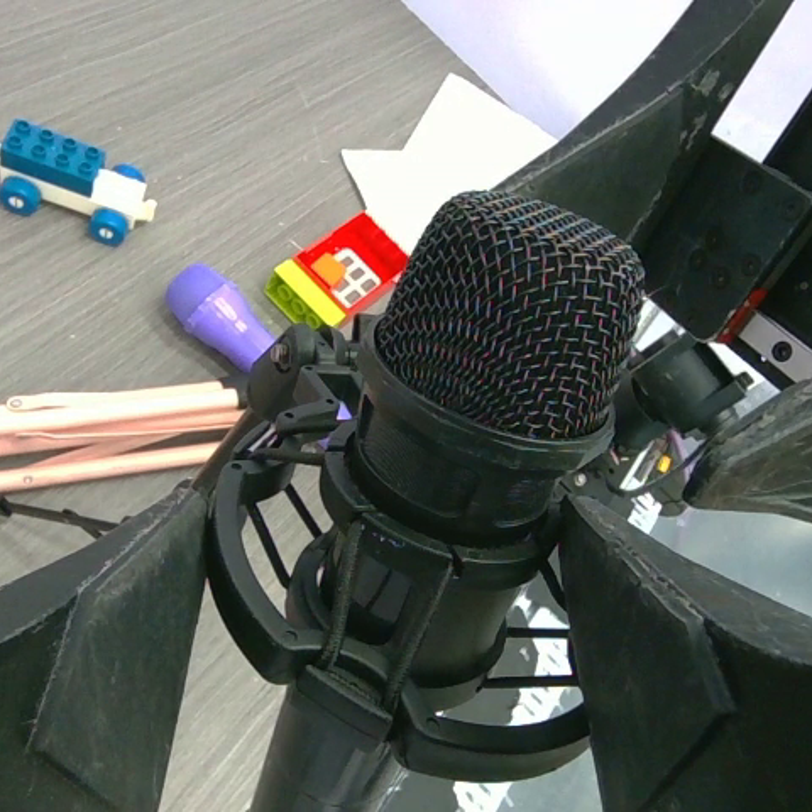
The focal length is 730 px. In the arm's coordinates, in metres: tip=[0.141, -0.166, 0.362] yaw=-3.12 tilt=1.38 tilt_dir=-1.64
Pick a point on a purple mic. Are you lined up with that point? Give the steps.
Purple mic: at (210, 308)
Spot straight below the gripper: (380, 497)
Offset right in the picture ≈ -0.002 m
Offset up in the picture ≈ 0.254 m
Picture right, in the arm's axes = (cos(yaw), sin(yaw)) = (cos(-3.12), sin(-3.12)) = (-1.000, -0.022)
Picture up, in the arm's axes = (-sin(yaw), cos(yaw)) = (0.022, -1.000)
Move = offset right × picture right + offset up × picture up = -0.002 × (-1.000, -0.022) + 0.254 × (0.022, -1.000) = (0.008, -0.254) m
Goal = tip + move = (0.141, -0.166) + (0.008, -0.254) = (0.149, -0.420) m
Distance to move = √(0.008² + (-0.254)²) = 0.254 m
Lined up (within 0.02 m)? 0.254 ≥ 0.02, so no
